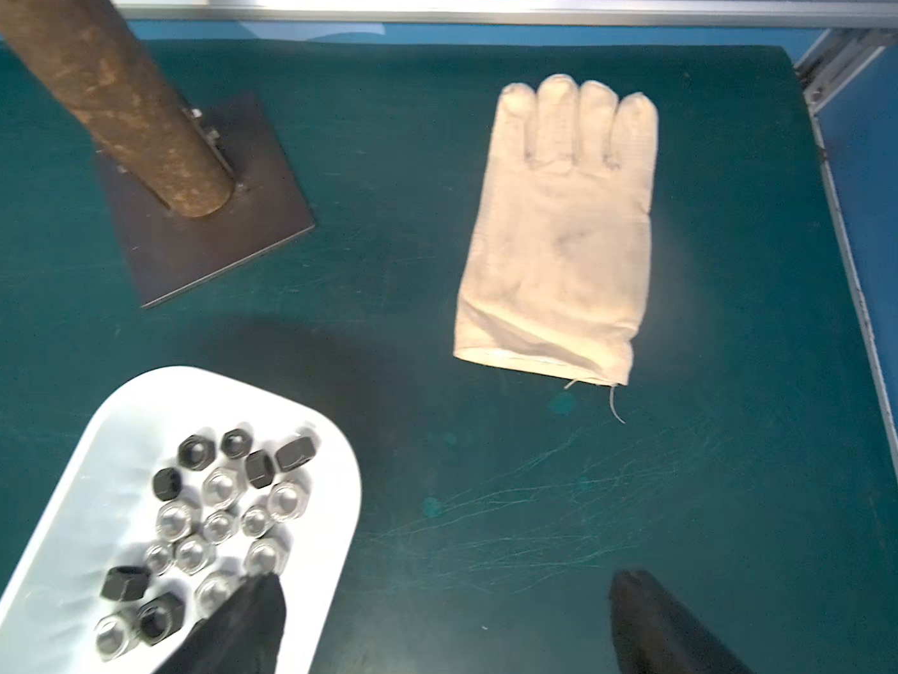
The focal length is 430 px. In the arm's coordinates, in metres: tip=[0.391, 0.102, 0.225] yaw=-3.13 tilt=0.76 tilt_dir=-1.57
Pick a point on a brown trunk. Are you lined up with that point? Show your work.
Brown trunk: pixel (136, 109)
Where the gripper would land if it went straight down: (439, 547)
Gap right in the image: about -0.177 m
Gap up in the image: about 0.226 m
Image right, in the arm's axes = (cos(yaw), sin(yaw)) = (cos(-3.13), sin(-3.13)) = (-1.000, -0.012)
Image up, in the arm's axes = (-sin(yaw), cos(yaw)) = (0.012, -1.000)
Move = gap right * image right + gap up * image up = -0.177 * (-1.000, -0.012) + 0.226 * (0.012, -1.000) = (0.180, -0.224) m
Goal = tip + move = (0.391, 0.102) + (0.180, -0.224) = (0.571, -0.122) m
Distance to move = sqrt(0.180^2 + (-0.224)^2) = 0.287 m
Lined up (within 0.02 m)? 0.287 >= 0.02, so no
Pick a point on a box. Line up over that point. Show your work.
Box: pixel (43, 626)
Where the gripper would land if it went straight down: (439, 547)
Gap right in the image: about -0.231 m
Gap up in the image: about -0.040 m
Image right, in the arm's axes = (cos(yaw), sin(yaw)) = (cos(-3.13), sin(-3.13)) = (-1.000, -0.012)
Image up, in the arm's axes = (-sin(yaw), cos(yaw)) = (0.012, -1.000)
Move = gap right * image right + gap up * image up = -0.231 * (-1.000, -0.012) + (-0.040) * (0.012, -1.000) = (0.231, 0.043) m
Goal = tip + move = (0.391, 0.102) + (0.231, 0.043) = (0.622, 0.145) m
Distance to move = sqrt(0.231^2 + 0.043^2) = 0.235 m
Lined up before the move (within 0.02 m)? 0.235 >= 0.02, so no
